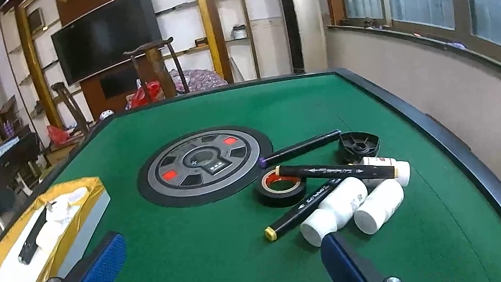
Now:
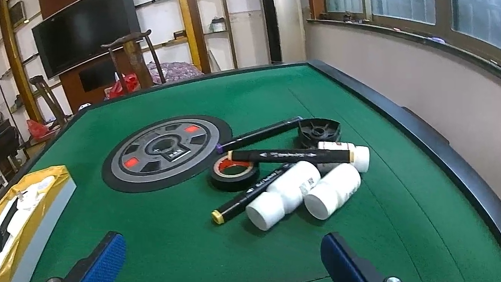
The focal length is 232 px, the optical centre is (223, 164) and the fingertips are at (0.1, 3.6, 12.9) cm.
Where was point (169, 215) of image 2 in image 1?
[217, 231]
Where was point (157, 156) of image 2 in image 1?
[197, 169]
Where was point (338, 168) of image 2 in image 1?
[383, 184]
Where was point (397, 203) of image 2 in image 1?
[434, 216]
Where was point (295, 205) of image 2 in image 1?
[346, 220]
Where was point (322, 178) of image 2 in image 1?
[369, 193]
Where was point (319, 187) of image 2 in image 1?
[367, 202]
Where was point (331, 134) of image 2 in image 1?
[371, 148]
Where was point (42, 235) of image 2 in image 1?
[77, 250]
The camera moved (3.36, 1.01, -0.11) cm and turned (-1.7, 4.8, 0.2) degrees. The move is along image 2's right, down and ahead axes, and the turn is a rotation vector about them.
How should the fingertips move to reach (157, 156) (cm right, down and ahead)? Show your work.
Match in image 1: (197, 169)
Lens distortion: too large to triangulate
Depth ≈ 35.6 cm
Right of the camera ≈ -10.5 cm
Down from the camera ≈ -1.2 cm
From the fingertips = (right, down, depth) - fingertips = (-10.5, -1.2, 35.6) - (0.1, 3.6, 12.9) = (-10.6, -4.8, 22.7) cm
Would closing now pinch that exact spot? no
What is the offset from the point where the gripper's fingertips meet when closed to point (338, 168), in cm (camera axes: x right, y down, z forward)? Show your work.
Match in image 1: (383, 184)
Lens distortion: too large to triangulate
Depth ≈ 21.4 cm
Right of the camera ≈ 11.5 cm
Down from the camera ≈ 0.4 cm
From the fingertips = (right, down, depth) - fingertips = (11.5, 0.4, 21.4) - (0.1, 3.6, 12.9) = (11.4, -3.2, 8.5) cm
Would closing now pinch that exact spot? no
